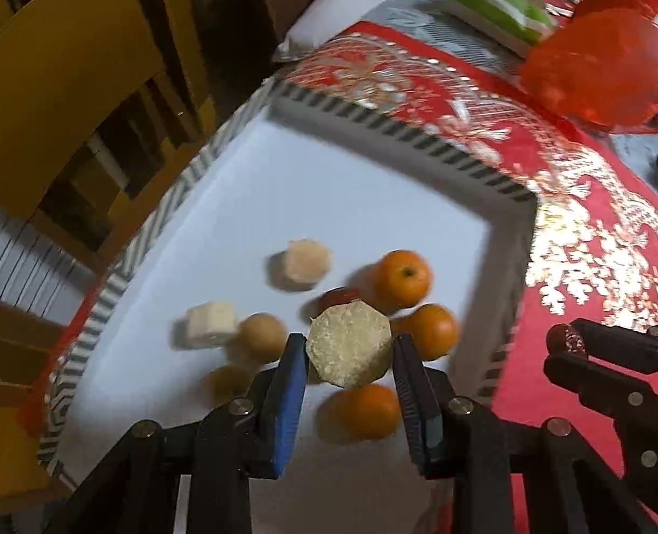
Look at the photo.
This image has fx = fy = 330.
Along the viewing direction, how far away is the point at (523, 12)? The point at (523, 12) appears at a camera distance of 28 centimetres.
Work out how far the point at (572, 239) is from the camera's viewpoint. The camera sees the point at (572, 239) at a depth of 23 centimetres.
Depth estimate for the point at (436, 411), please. Relative to the camera, the point at (436, 411) sits at a depth of 8 centimetres.
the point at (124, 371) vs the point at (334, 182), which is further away Looking at the point at (124, 371) and the point at (334, 182), the one further back is the point at (334, 182).
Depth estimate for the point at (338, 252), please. In camera coordinates, the point at (338, 252) has a depth of 21 centimetres.
